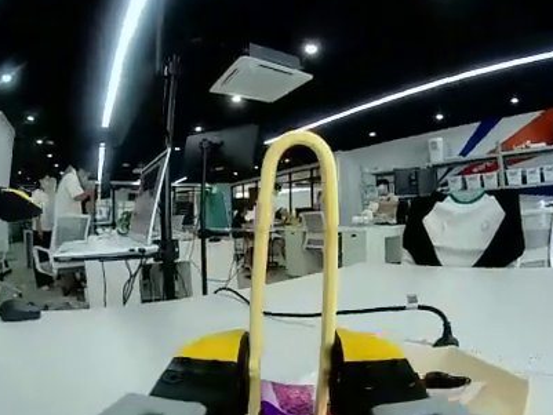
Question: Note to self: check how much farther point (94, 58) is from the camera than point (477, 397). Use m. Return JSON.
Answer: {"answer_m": 2.36}

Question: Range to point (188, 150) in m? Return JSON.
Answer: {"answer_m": 2.02}

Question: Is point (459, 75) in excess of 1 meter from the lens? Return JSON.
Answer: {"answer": true}

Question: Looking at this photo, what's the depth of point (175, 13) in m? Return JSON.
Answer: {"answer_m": 2.22}

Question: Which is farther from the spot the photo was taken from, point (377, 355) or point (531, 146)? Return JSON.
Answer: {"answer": "point (531, 146)"}

